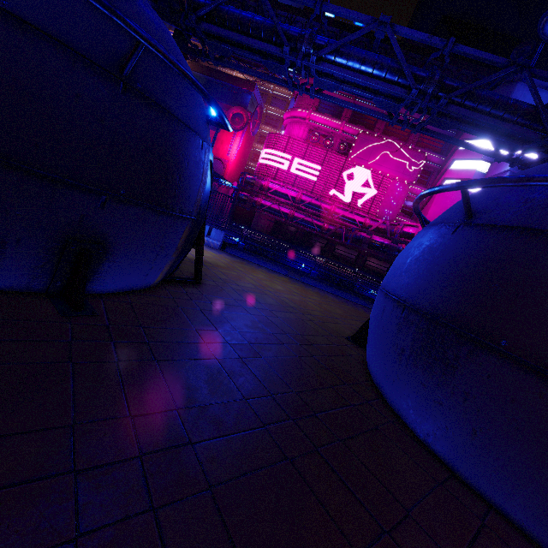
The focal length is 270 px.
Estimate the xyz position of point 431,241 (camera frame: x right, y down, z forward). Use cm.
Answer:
(274, -56, 479)

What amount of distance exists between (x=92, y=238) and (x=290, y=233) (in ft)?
129

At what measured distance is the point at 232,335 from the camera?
507cm

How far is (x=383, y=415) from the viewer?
14.0ft

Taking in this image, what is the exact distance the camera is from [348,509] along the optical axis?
247cm

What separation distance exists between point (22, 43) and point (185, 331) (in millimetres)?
4007

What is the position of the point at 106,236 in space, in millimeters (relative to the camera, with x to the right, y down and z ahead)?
(-2501, -556, 4094)

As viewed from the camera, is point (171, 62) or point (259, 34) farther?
point (259, 34)

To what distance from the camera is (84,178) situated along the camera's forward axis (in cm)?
358

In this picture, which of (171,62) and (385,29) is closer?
(171,62)

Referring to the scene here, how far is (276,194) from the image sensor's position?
1556 inches

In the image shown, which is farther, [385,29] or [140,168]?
[385,29]

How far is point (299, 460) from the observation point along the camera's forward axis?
2803 millimetres

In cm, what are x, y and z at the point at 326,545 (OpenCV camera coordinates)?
(40, 208, 209)

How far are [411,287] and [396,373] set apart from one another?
56.9 inches

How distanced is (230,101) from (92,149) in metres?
53.9

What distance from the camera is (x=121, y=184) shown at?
393 centimetres

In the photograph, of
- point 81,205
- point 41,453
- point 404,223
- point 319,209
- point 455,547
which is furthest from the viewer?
point 319,209

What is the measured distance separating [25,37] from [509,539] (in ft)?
24.3

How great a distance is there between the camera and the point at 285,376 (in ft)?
14.2

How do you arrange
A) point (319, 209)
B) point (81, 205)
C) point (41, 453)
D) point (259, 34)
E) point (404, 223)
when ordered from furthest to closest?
point (319, 209)
point (404, 223)
point (259, 34)
point (81, 205)
point (41, 453)

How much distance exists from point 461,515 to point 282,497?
2.07 metres

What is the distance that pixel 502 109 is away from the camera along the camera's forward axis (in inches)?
389
